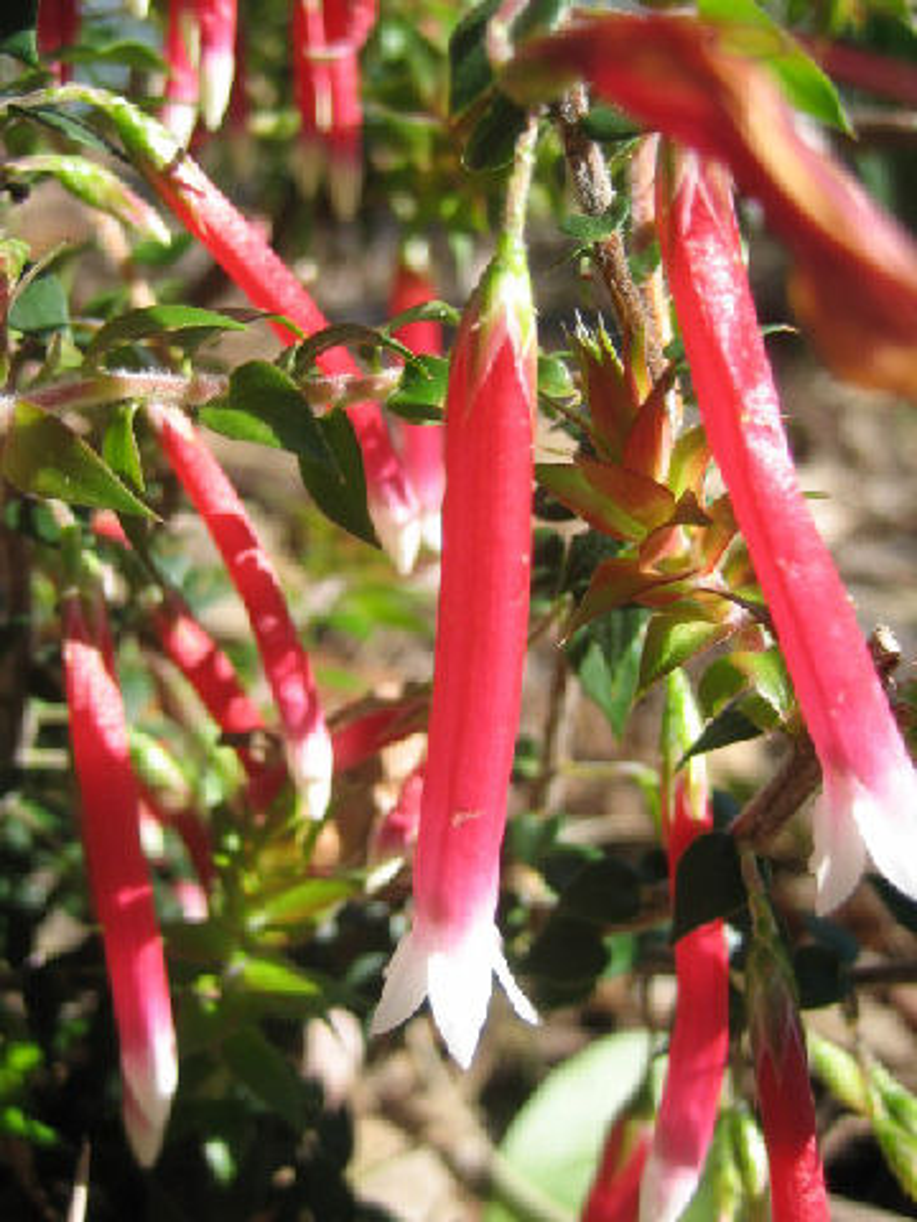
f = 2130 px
Tell me the distance from the camera to the surface at [469, 953].
a: 0.04 m
b: 0.07 m
c: 0.02 m
d: 0.13 m

b: 0.07 m

Camera distance of the pink flower tube at [472, 670]?

0.07 m

how far away is the brown twig at [610, 245] from the camera in this shot
a: 0.15 m
b: 0.32 m
c: 0.07 m

c: 0.07 m

